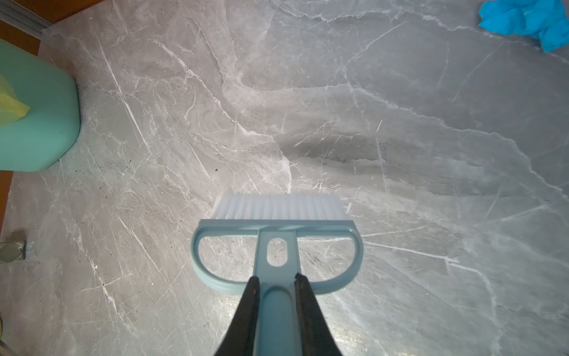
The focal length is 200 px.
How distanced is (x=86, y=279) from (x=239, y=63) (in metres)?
0.42

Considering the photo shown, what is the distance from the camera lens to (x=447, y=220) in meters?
0.17

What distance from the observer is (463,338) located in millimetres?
160

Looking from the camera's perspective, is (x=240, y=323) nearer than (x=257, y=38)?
Yes

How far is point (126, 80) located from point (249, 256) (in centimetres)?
37.9

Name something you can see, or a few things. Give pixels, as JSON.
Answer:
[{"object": "blue scrap", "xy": [529, 21]}, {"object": "brush", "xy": [277, 209]}]

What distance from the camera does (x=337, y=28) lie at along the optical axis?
0.23 m

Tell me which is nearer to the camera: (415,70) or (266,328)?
(266,328)

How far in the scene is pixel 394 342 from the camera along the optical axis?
0.18m

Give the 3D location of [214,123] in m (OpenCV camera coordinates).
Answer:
(-0.089, -0.063, 0.282)

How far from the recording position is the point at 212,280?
0.338 feet

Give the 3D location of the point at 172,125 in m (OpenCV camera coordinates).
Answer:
(-0.164, -0.068, 0.312)

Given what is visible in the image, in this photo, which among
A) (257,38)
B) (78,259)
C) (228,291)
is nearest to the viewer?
(228,291)

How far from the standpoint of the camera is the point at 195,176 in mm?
283

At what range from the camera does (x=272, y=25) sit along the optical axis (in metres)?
0.27

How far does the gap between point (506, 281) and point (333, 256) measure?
13.0cm

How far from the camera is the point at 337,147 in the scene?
0.21 m

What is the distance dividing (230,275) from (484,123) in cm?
29.2
